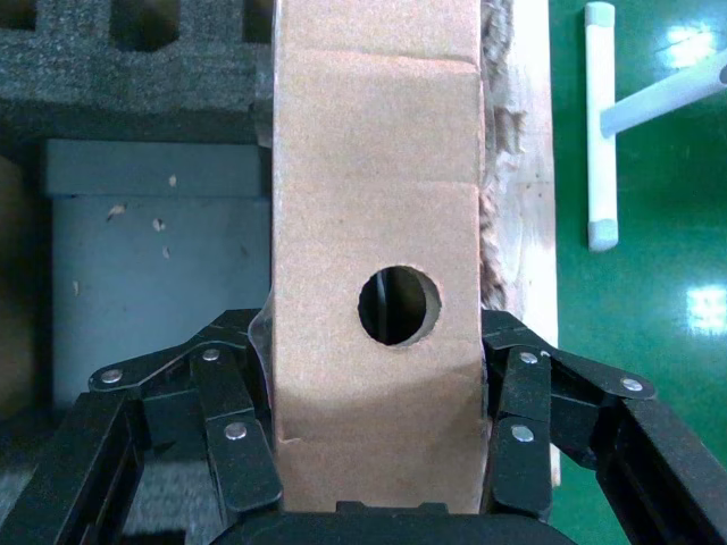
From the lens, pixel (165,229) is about 393 mm away.
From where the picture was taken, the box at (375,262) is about 116 mm away.
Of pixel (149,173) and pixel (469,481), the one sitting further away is pixel (149,173).
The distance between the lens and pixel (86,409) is 94 mm.
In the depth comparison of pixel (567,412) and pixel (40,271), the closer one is pixel (567,412).
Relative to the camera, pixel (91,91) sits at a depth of 298 mm.
